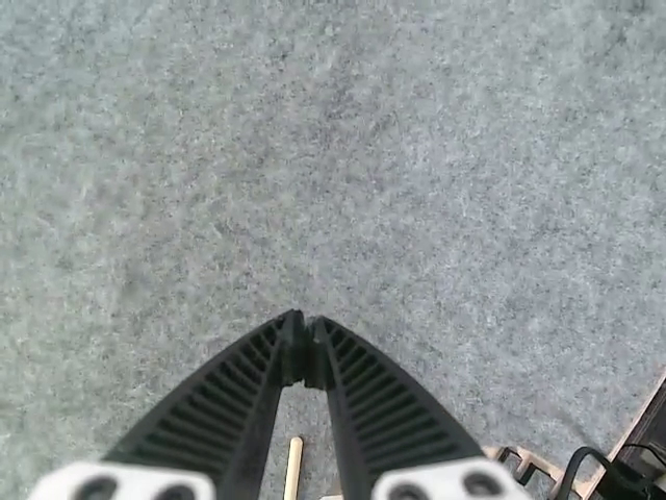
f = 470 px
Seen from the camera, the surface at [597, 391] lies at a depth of 21.5 centimeters.
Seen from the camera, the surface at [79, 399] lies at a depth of 23.7 centimeters.
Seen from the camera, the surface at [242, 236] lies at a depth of 23.5 centimeters.
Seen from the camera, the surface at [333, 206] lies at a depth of 23.3 centimeters.
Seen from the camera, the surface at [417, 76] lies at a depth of 23.4 centimeters.
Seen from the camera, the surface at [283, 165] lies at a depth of 23.6 centimeters.
